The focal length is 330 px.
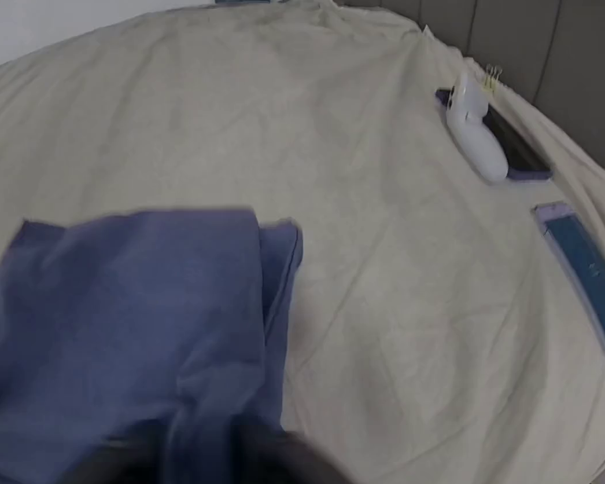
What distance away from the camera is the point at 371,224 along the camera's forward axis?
232 mm

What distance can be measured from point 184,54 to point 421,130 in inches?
14.14

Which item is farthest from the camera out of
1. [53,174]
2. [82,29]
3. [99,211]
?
[82,29]

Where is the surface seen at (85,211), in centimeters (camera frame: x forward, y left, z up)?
(21.3, 16.4, 2.7)

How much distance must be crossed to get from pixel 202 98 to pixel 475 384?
354 millimetres

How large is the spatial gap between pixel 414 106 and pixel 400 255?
223mm

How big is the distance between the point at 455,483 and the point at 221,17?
33.65 inches

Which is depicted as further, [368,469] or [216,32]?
[216,32]

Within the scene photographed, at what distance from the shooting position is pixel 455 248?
22.9 centimetres

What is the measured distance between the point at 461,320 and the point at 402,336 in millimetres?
44

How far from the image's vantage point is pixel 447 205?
0.844ft

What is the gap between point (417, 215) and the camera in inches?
9.63

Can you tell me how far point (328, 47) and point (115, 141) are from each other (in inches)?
14.00

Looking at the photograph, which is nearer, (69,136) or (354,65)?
(69,136)

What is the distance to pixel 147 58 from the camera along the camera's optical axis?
1.431 feet

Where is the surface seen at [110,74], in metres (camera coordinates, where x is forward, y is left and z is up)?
(0.397, 0.267, 0.265)

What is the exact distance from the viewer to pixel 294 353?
168 millimetres

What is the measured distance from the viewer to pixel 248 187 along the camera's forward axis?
24.4 centimetres

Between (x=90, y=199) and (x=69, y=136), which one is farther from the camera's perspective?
(x=69, y=136)

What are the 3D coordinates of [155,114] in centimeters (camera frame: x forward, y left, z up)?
(30.9, 14.6, 14.0)

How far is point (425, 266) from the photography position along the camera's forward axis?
21.5 cm

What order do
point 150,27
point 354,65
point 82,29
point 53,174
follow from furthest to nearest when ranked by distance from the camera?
point 82,29, point 150,27, point 354,65, point 53,174

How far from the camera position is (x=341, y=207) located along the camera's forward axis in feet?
0.785
